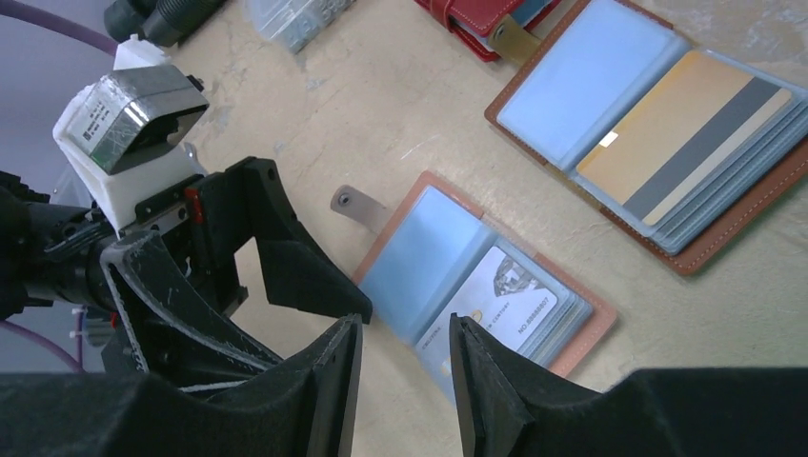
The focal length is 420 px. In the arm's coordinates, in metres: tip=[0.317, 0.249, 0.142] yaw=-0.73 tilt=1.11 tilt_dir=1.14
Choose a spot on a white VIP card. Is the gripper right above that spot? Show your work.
White VIP card: at (503, 297)
Spot straight below the gripper: (502, 313)
Gap right in the picture: about 0.000 m
Gap up in the picture: about 0.009 m
Picture right, in the arm's axes = (cos(yaw), sin(yaw)) = (cos(-0.73), sin(-0.73)) = (0.745, -0.667)
Picture up, in the arm's axes = (-sin(yaw), cos(yaw)) = (0.667, 0.745)
Move = gap right * picture right + gap up * picture up = 0.000 * (0.745, -0.667) + 0.009 * (0.667, 0.745) = (0.006, 0.007) m
Goal = tip + move = (0.317, 0.249) + (0.006, 0.007) = (0.323, 0.256) m
Distance to move = sqrt(0.006^2 + 0.007^2) = 0.009 m
Lined up (within 0.02 m)? 0.009 < 0.02, so yes
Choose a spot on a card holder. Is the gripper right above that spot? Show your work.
Card holder: at (666, 178)
Spot straight below the gripper: (502, 313)
Gap right in the picture: about 0.089 m
Gap up in the picture: about 0.067 m
Picture right, in the arm's axes = (cos(yaw), sin(yaw)) = (cos(-0.73), sin(-0.73)) = (0.745, -0.667)
Picture up, in the arm's axes = (-sin(yaw), cos(yaw)) = (0.667, 0.745)
Move = gap right * picture right + gap up * picture up = 0.089 * (0.745, -0.667) + 0.067 * (0.667, 0.745) = (0.111, -0.009) m
Goal = tip + move = (0.317, 0.249) + (0.111, -0.009) = (0.428, 0.240) m
Distance to move = sqrt(0.111^2 + (-0.009)^2) = 0.111 m
Lined up (within 0.02 m)? 0.111 >= 0.02, so no
